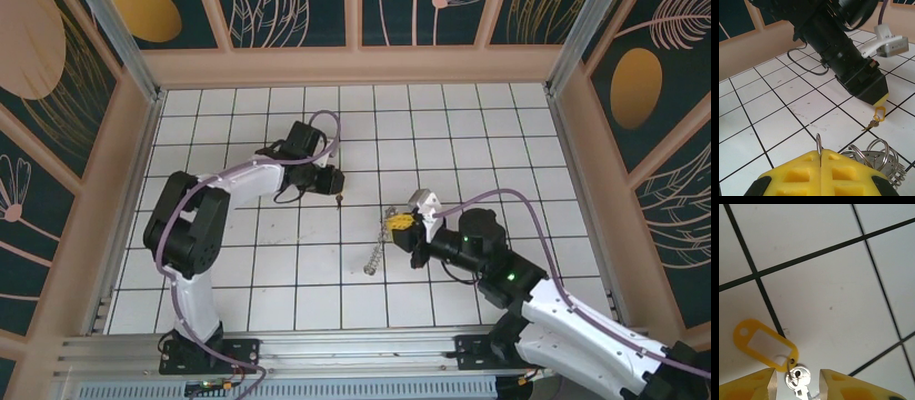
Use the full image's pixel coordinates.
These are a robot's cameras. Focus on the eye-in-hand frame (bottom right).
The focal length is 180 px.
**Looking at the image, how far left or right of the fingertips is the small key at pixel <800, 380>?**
0.2 cm to the right

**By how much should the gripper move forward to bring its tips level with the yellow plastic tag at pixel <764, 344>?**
Around 3.2 cm

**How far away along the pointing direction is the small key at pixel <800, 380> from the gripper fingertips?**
Around 2.6 cm

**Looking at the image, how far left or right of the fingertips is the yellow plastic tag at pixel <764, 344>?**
2.3 cm to the left

